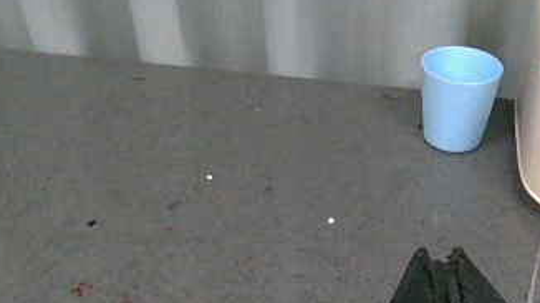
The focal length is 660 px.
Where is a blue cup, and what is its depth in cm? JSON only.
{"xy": [467, 86], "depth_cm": 58.7}
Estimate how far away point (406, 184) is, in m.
0.59
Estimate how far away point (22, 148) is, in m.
0.61
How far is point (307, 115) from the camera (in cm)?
69.0
